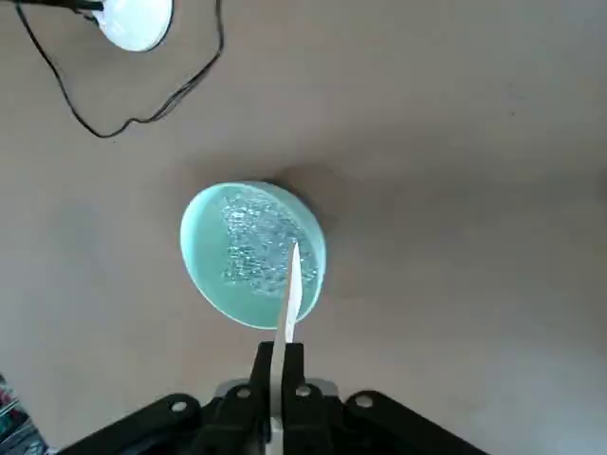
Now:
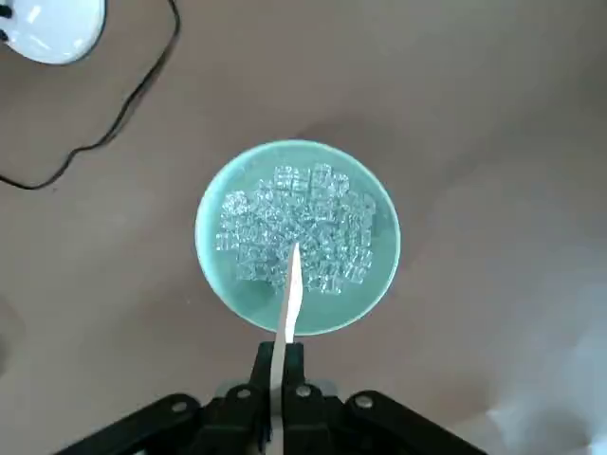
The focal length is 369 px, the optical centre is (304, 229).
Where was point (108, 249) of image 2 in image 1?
[141, 199]
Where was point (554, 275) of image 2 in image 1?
[476, 356]
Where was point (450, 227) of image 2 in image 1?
[398, 284]
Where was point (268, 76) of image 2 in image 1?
[282, 111]
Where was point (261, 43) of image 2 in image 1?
[282, 82]
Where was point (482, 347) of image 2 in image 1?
[399, 383]
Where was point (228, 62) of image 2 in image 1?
[253, 89]
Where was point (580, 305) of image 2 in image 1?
[491, 388]
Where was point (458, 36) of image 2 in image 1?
[449, 130]
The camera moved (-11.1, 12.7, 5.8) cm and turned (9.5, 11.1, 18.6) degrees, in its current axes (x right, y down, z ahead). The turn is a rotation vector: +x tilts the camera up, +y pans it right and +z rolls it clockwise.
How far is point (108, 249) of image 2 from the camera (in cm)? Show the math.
In image 1: (141, 199)
Lens distortion: small
With the camera's turn undone = (141, 199) rotated by (-9.5, -11.1, -18.6) degrees = (54, 333)
Shift in y = 333 - 249 = 84 px
Pixels from centre = 333 - 229 = 104 px
Depth = (focal length * move down - pixels from centre * move ahead) / shift = (369 * 12.7 - 104 * 5.8) / 84 = (4686.3 - 603.2) / 84 = 4083.1 / 84 = 48.6 cm
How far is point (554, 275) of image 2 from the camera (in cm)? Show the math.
In image 1: (476, 356)
Lens distortion: small
With the camera's turn undone = (476, 356) rotated by (-9.5, -11.1, -18.6) degrees = (443, 364)
Shift in x = 443 - 554 = -111 px
Pixels from centre = 443 - 304 = 139 px
Depth = (focal length * move right - pixels from centre * move ahead) / shift = (369 * (-11.1) - 139 * 5.8) / (-111) = (-4095.9 - 806.2) / (-111) = -4902.1 / (-111) = 44.2 cm
